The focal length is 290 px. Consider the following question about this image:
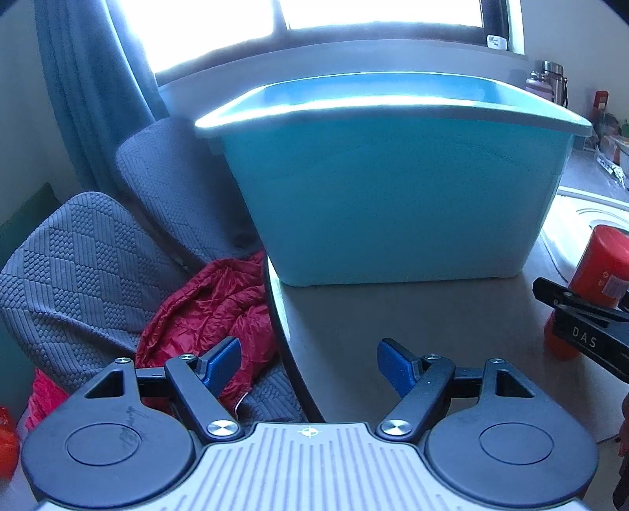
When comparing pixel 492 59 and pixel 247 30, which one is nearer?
pixel 492 59

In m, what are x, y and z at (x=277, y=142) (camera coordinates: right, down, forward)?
(-0.022, -0.085, 0.179)

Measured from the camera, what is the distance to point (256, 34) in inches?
27.45

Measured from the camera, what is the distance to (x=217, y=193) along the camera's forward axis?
792 millimetres

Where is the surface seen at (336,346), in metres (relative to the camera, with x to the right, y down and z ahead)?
(0.020, 0.060, 0.240)

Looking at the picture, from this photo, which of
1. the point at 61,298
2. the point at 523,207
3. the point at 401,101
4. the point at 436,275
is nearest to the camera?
the point at 401,101

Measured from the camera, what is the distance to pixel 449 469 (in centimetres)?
4.4

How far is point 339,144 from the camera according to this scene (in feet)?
0.574

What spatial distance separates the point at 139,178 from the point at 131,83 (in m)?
0.355

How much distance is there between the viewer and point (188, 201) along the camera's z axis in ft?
2.237

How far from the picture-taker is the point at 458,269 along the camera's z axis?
0.826 ft

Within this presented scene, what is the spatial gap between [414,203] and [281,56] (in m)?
0.723

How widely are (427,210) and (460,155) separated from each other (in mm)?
52

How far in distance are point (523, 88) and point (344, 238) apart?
0.836 meters

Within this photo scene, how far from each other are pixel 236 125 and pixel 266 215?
82 mm

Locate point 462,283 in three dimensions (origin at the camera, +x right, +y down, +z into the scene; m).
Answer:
(0.147, 0.010, 0.264)

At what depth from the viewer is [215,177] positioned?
2.638 feet

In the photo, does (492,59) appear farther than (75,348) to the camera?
Yes

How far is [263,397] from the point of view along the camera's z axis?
1.664 feet

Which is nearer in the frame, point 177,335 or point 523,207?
point 523,207

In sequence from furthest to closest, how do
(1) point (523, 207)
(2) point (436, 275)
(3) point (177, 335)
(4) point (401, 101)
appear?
1. (3) point (177, 335)
2. (2) point (436, 275)
3. (1) point (523, 207)
4. (4) point (401, 101)

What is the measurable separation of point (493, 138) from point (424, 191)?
6.4 centimetres

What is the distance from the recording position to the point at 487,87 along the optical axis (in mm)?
271
